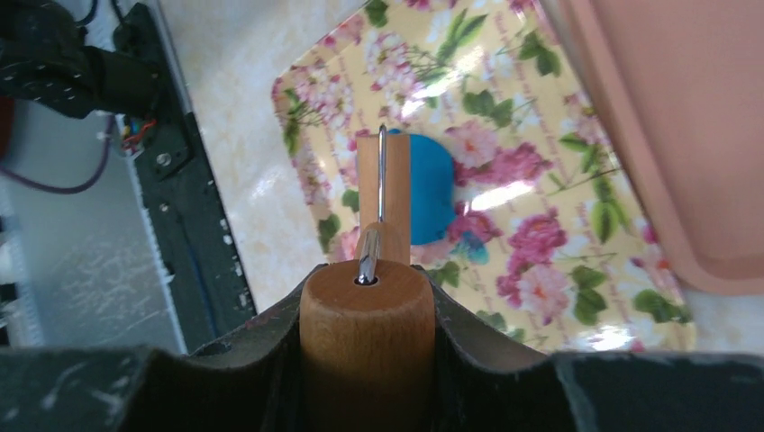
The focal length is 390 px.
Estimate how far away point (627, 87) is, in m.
0.221
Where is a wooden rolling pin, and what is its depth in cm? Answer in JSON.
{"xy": [367, 305], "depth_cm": 8.8}
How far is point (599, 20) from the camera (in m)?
0.227
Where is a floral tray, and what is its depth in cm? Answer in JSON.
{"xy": [447, 69], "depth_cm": 27.5}
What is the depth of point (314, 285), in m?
0.093
